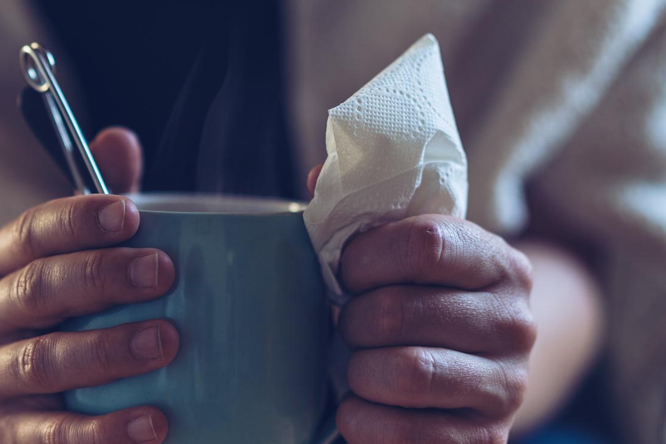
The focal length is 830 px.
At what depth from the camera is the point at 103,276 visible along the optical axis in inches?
9.3

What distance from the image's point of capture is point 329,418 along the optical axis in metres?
0.29

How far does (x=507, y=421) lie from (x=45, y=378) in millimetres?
145

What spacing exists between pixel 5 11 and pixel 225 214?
343 millimetres

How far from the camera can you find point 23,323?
0.26m

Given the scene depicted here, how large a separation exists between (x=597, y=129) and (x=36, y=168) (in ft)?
1.15

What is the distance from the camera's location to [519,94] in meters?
0.50

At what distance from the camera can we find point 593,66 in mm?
498

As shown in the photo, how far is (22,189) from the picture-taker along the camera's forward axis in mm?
492

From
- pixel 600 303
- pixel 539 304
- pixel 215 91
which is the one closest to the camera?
pixel 215 91

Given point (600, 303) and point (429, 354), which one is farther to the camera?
point (600, 303)

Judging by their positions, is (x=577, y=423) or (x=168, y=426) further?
(x=577, y=423)

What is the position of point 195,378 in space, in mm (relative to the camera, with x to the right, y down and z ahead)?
(-42, 48, 250)

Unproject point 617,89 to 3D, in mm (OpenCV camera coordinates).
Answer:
(178, -83, 548)

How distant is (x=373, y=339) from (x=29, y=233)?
0.11 metres

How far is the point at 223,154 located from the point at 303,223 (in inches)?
2.7

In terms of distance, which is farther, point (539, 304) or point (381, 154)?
point (539, 304)

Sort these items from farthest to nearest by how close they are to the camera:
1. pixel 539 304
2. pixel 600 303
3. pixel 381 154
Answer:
pixel 600 303
pixel 539 304
pixel 381 154

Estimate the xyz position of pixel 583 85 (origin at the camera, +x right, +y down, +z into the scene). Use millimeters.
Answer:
(145, -79, 503)

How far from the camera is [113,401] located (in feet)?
0.83

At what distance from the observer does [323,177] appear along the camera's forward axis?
0.25m

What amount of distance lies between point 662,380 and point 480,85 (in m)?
0.23

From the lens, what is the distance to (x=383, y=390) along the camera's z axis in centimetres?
25
